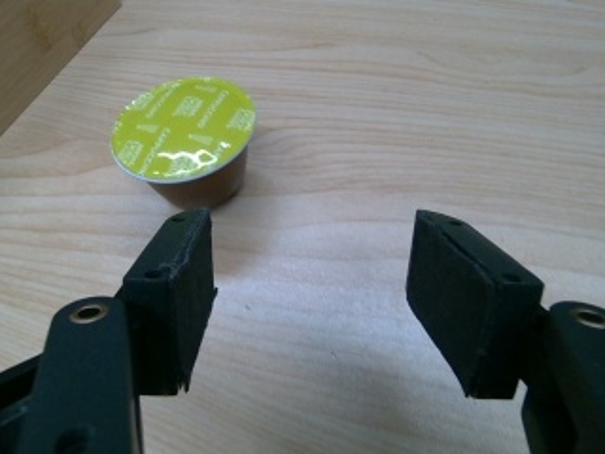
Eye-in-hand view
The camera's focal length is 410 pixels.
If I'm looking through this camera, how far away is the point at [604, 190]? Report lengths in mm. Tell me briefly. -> The camera is separated from the point at [604, 190] by 163 mm.
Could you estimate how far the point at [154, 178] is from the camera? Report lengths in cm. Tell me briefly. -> The distance from the camera to the point at [154, 178] is 13.1 cm.
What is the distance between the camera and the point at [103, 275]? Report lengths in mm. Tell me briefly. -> Measured from the camera, the point at [103, 275] is 154 mm away.
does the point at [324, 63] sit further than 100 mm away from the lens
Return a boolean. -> true
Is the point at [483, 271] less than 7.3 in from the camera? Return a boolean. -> true
